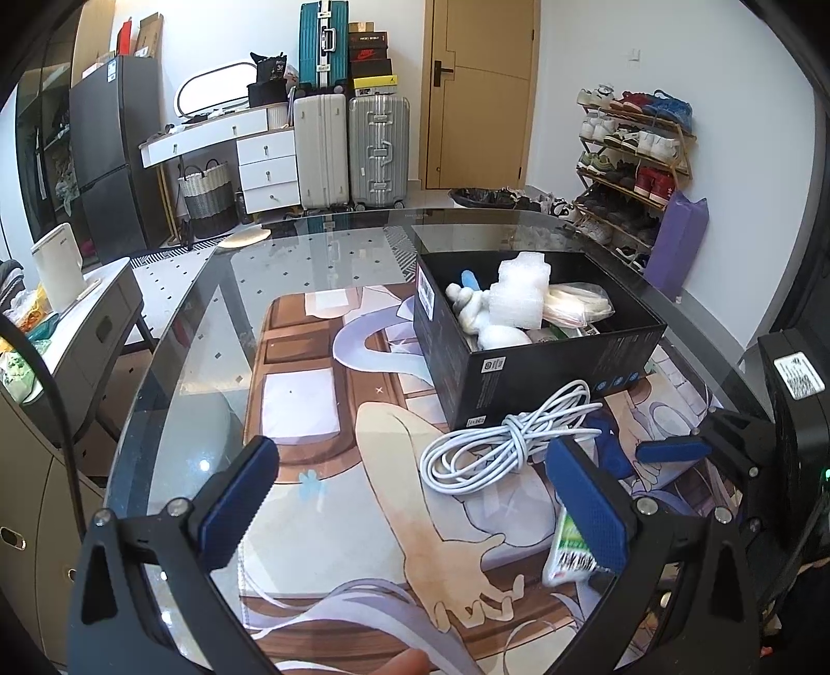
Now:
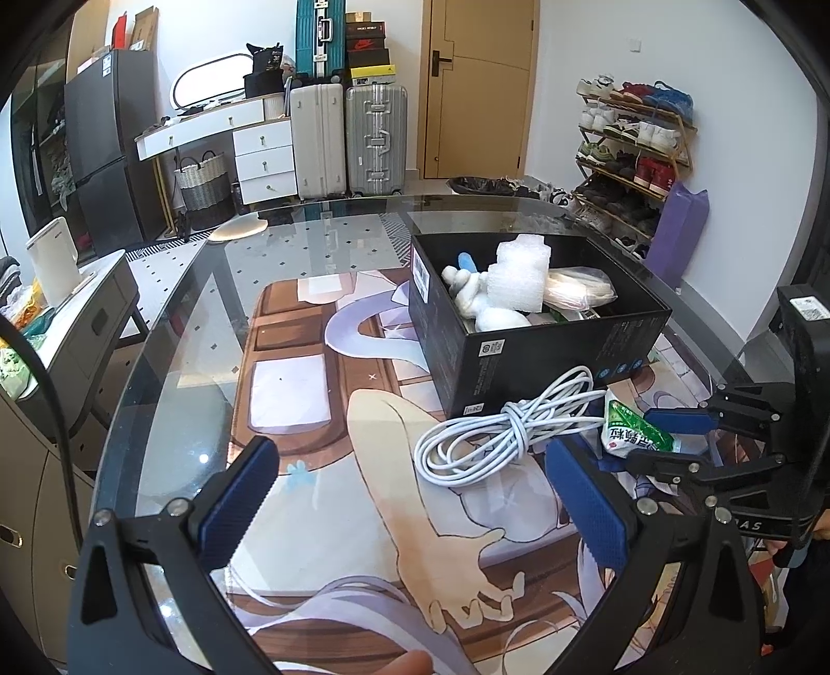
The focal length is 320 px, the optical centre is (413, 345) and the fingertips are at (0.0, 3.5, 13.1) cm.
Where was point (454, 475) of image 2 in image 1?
[458, 483]
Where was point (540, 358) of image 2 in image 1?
[539, 373]
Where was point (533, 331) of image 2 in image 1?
[532, 348]
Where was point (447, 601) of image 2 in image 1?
[451, 601]
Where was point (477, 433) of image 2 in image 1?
[480, 444]
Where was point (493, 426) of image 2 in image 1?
[494, 437]
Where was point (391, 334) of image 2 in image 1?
[397, 349]
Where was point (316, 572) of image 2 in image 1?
[327, 576]
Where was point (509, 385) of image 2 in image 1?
[510, 399]
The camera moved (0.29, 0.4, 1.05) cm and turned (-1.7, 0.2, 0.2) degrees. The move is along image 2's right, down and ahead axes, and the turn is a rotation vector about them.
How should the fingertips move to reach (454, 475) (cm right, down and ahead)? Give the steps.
In image 1: (458, 483)
Lens distortion: small
Corrected for the turn = (458, 483) rotated by (1.7, -0.2, -0.2) degrees = (457, 472)
Disparity in x = 457 - 454 = 3 px, too small to triangulate
Estimated depth: about 16.0 cm
Right of the camera: about 2.2 cm
Down from the camera: about 6.9 cm
Offset = (right, down, depth) - fingertips = (2.2, 6.9, 16.0) - (0.0, 3.5, 13.1) = (2.2, 3.4, 2.9) cm
If I closed now, would that point be between the fingertips? no
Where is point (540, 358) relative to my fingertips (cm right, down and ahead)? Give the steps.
In image 1: (539, 373)
Lens distortion: small
Corrected for the turn = (539, 373) rotated by (1.7, -0.2, -0.2) degrees = (538, 363)
Disparity in y = 363 - 358 = 5 px, too small to triangulate
Estimated depth: about 17.2 cm
Right of the camera: about 7.3 cm
Down from the camera: about 0.7 cm
Offset = (right, down, depth) - fingertips = (7.3, 0.7, 17.2) - (0.0, 3.5, 13.1) = (7.3, -2.8, 4.1) cm
If I closed now, would that point be between the fingertips? no
